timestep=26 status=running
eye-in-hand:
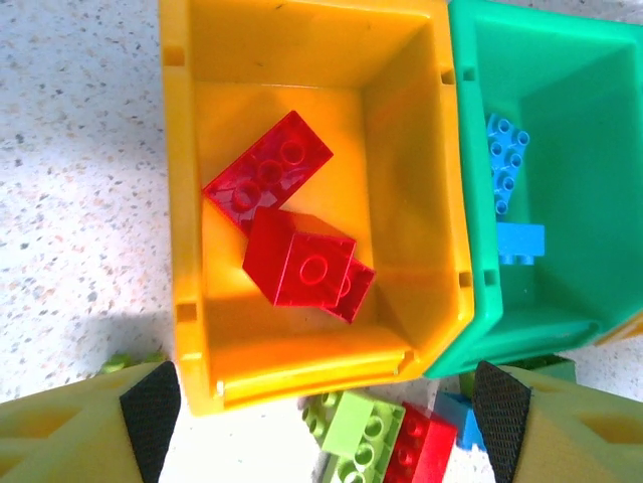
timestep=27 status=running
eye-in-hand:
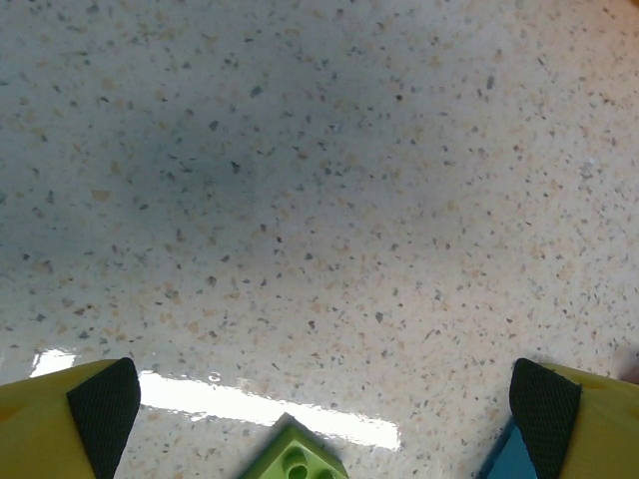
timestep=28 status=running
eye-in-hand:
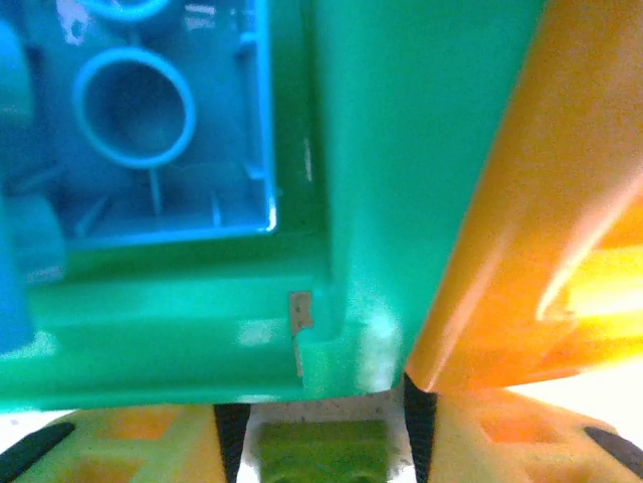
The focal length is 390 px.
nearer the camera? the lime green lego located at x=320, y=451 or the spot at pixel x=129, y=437 spot at pixel x=129, y=437
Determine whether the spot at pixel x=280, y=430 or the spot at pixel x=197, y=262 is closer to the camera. spot at pixel x=197, y=262
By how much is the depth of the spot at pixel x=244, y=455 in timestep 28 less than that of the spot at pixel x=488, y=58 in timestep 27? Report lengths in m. 0.060
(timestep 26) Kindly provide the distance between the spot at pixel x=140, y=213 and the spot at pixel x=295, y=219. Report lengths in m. 0.087
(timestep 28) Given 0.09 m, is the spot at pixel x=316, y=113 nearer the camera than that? Yep.
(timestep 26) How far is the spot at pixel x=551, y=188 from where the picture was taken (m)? 0.253
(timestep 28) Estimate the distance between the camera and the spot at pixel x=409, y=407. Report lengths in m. 0.082
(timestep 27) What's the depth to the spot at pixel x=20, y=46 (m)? 0.115
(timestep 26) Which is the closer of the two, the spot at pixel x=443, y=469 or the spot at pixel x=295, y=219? spot at pixel x=295, y=219
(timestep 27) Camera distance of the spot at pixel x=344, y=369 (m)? 0.155
